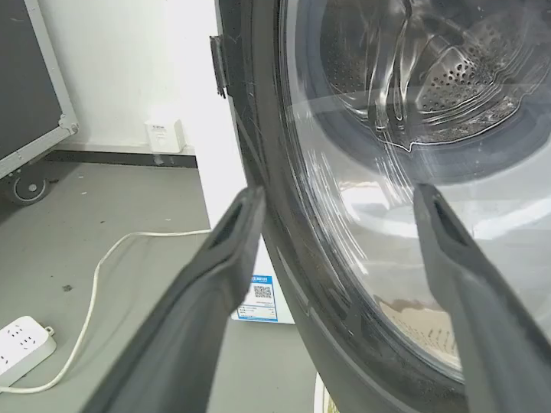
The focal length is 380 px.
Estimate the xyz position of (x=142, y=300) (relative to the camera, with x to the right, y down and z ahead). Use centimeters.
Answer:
(-25.2, 17.9, 79.2)

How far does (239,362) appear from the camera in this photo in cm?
64.9

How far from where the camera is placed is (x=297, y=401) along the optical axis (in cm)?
58.4

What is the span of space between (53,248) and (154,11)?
24.25 inches

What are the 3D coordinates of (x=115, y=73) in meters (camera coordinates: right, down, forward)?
(-0.435, -0.365, 1.083)

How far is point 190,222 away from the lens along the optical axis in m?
0.977

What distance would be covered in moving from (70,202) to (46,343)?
0.509 meters

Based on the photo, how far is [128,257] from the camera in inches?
35.59

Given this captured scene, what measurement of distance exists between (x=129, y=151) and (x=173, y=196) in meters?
0.256

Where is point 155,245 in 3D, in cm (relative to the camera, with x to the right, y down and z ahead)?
(-27.0, 8.7, 92.6)

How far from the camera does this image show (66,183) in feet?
4.009

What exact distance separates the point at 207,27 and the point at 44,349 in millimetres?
619

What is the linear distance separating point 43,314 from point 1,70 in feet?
1.849

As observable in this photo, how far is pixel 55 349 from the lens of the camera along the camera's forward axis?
2.396ft

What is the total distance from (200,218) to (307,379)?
50.8cm

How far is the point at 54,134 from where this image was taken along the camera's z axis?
3.586 ft

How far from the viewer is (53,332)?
29.91 inches

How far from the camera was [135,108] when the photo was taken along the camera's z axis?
1.137 m
